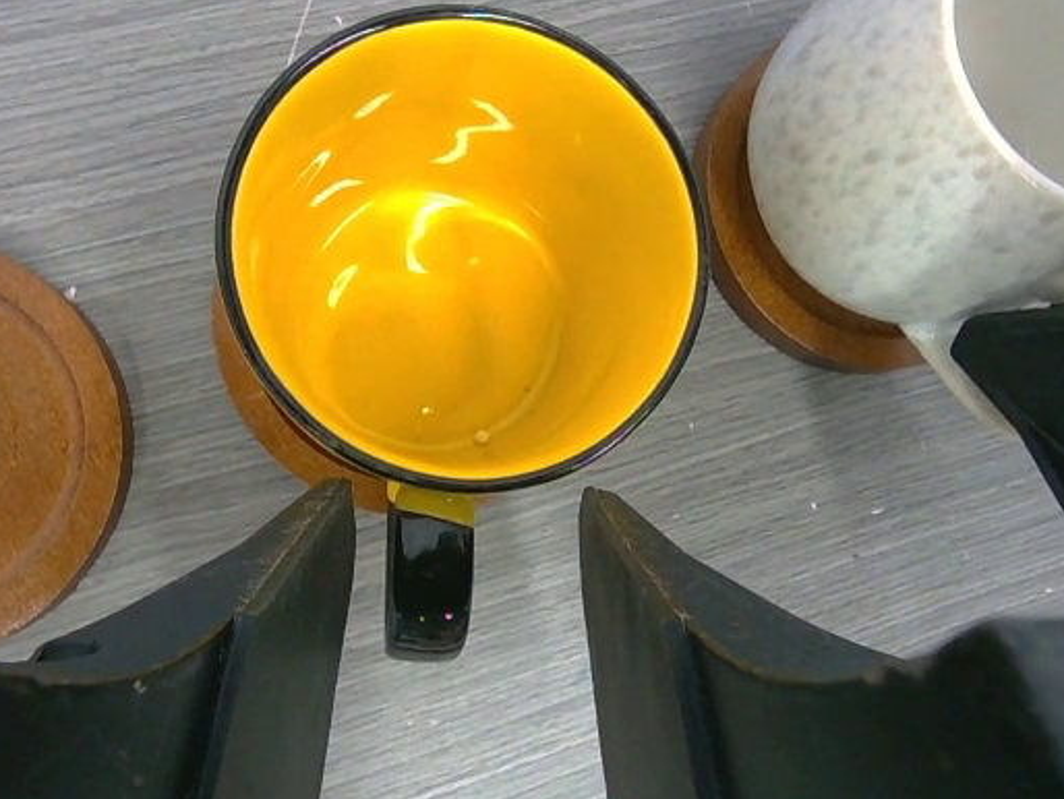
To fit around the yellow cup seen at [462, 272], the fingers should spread 0.084 m.
